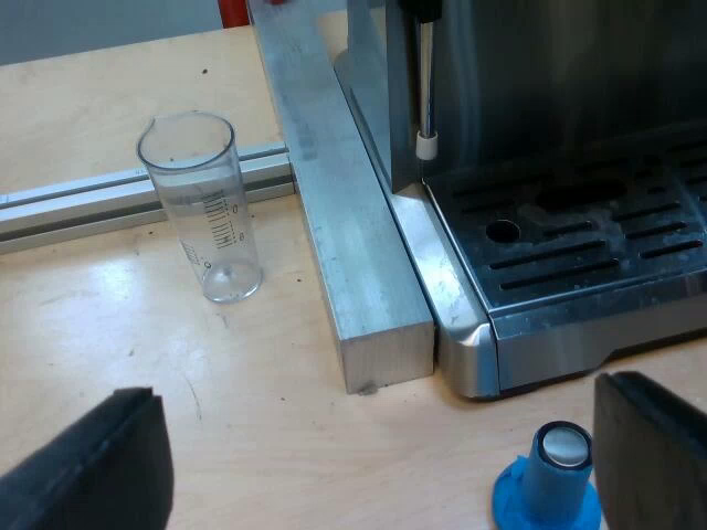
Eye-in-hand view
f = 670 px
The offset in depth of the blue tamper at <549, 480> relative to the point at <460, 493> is -61 millimetres.
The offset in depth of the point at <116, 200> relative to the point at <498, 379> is 118 millimetres.
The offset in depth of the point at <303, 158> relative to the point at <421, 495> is 111 millimetres.
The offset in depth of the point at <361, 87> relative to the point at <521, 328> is 119 millimetres.
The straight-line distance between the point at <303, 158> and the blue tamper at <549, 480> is 266 millimetres.
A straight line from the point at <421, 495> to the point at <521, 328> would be 99 millimetres long.
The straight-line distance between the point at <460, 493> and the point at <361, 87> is 272 millimetres.
